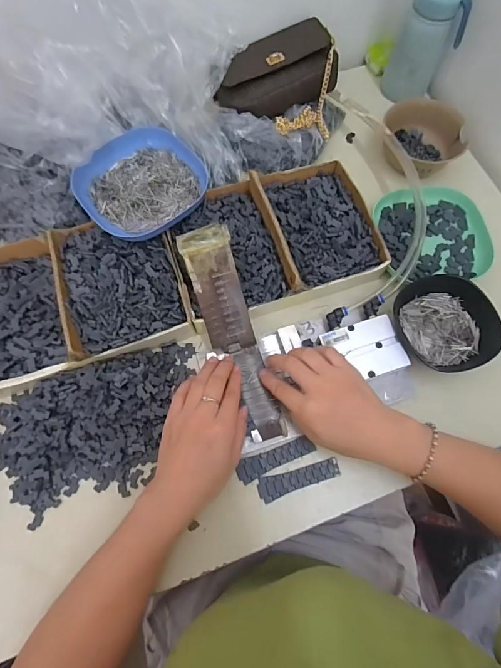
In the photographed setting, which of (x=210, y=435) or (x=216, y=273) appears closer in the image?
(x=210, y=435)

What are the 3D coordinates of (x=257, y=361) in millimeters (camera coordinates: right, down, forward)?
(8, 30, 409)

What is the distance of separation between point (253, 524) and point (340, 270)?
0.290 meters

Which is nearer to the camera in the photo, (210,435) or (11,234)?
(210,435)

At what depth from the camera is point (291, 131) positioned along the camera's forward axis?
0.491m

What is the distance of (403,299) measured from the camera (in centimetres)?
42.1

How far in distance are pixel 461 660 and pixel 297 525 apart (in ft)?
0.523

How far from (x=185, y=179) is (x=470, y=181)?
0.431 metres

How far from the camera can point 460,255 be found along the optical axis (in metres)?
0.464

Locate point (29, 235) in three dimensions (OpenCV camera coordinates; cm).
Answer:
(-26.7, -12.0, 44.5)

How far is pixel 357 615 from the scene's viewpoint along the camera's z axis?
0.924 feet

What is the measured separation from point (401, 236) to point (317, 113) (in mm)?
210

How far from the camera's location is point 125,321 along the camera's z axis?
411mm

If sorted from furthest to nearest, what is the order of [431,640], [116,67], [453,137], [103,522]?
[453,137]
[116,67]
[103,522]
[431,640]

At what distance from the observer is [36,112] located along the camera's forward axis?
0.422 meters

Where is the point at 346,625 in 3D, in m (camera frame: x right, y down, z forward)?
(0.069, 0.207, 0.275)

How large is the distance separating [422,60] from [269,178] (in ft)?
0.941

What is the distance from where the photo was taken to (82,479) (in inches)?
15.47

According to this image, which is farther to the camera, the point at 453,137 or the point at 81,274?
the point at 453,137

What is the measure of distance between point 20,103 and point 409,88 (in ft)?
1.725

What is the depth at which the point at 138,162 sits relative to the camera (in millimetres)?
446

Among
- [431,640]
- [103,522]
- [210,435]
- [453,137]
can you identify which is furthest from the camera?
[453,137]

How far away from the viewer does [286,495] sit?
1.262ft
